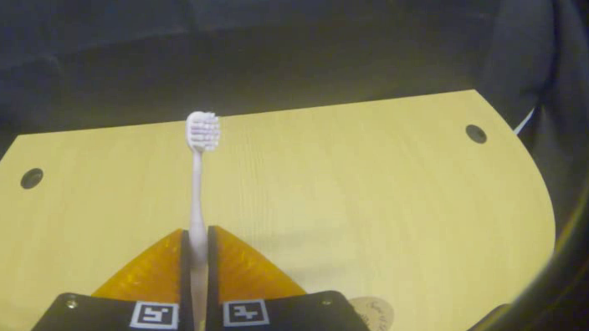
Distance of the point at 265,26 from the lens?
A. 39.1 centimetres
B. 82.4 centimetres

A.

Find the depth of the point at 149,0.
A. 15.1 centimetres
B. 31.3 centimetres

B.

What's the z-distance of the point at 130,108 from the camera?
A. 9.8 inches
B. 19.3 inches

B.

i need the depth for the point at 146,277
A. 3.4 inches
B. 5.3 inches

A.

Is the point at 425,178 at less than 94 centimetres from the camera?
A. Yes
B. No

A.

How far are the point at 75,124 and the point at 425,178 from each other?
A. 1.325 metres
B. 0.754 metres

B.

